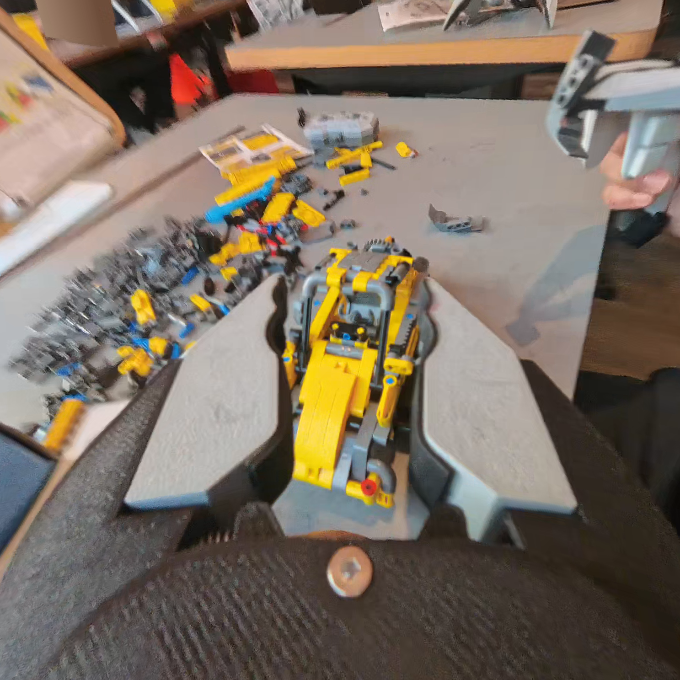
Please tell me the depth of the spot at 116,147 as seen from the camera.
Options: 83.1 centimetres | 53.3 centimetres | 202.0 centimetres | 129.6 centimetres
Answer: 53.3 centimetres
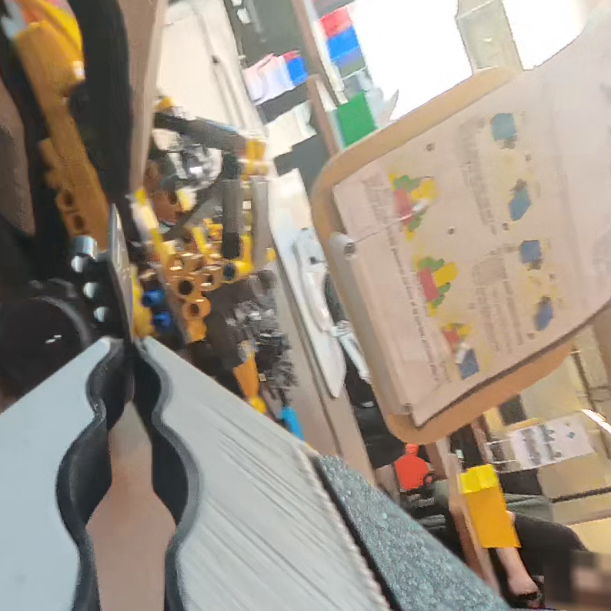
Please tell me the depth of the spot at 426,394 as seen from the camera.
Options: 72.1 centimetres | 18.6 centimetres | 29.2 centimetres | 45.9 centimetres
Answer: 72.1 centimetres
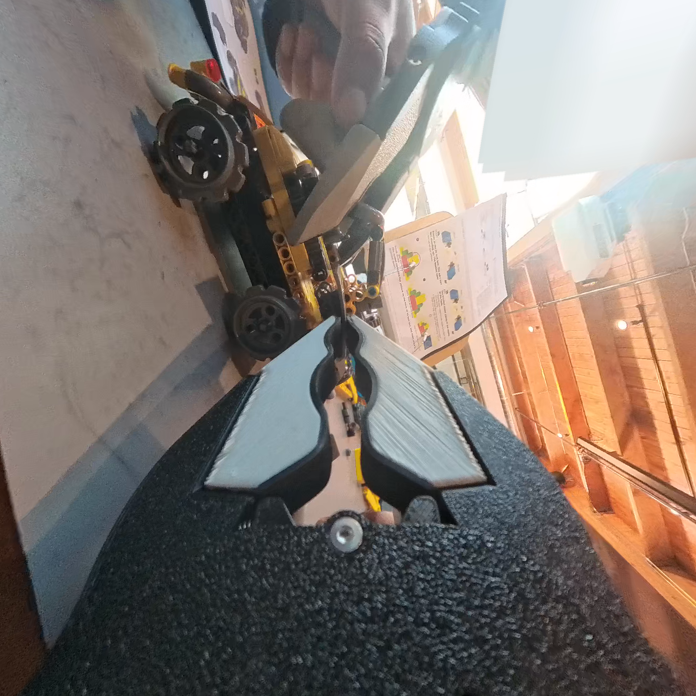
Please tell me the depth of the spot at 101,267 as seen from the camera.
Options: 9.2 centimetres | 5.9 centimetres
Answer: 9.2 centimetres
